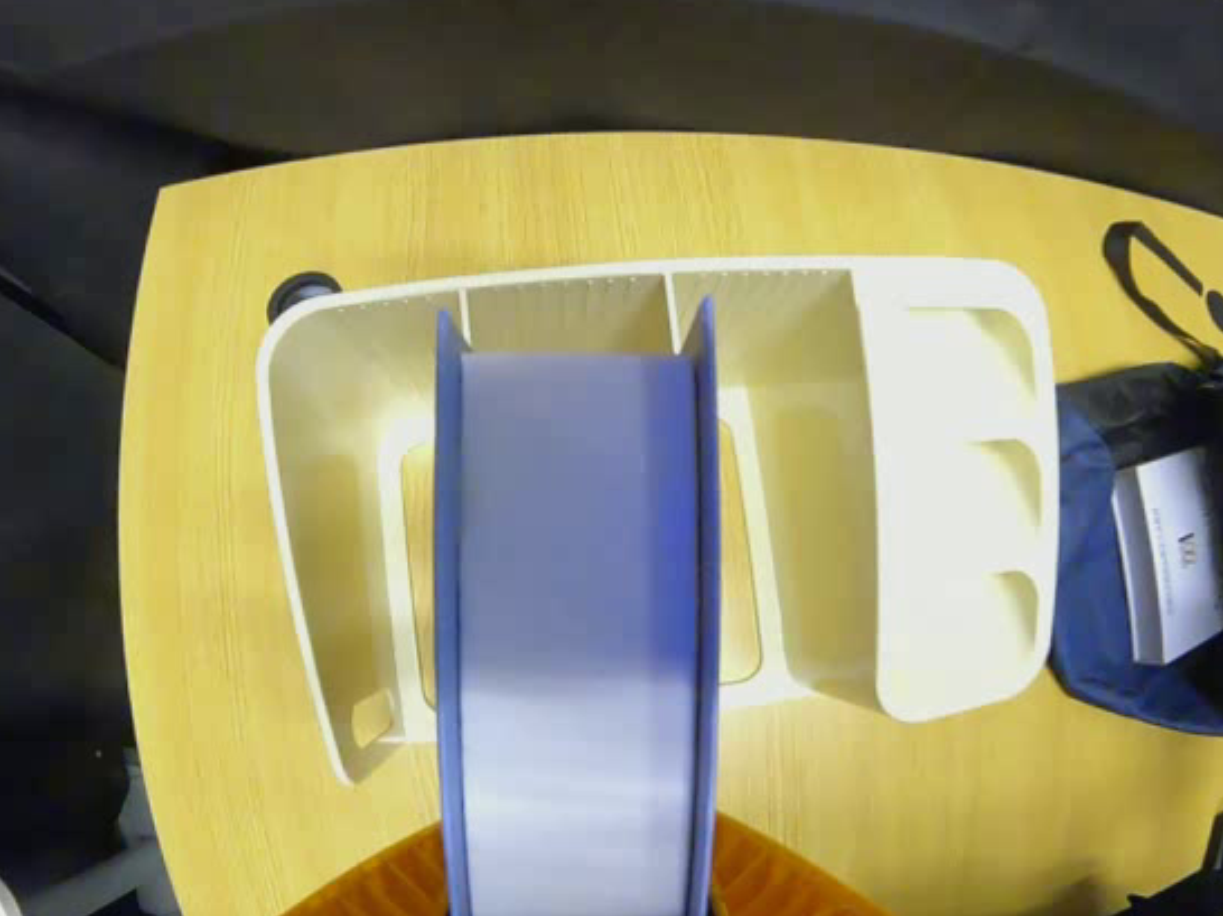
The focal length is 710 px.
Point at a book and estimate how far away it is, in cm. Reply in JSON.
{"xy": [576, 711], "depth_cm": 10.3}
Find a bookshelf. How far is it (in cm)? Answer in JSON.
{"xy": [923, 487], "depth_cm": 27.0}
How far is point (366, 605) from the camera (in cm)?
35.1
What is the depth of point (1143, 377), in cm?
41.9
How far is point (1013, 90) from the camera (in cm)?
36.4
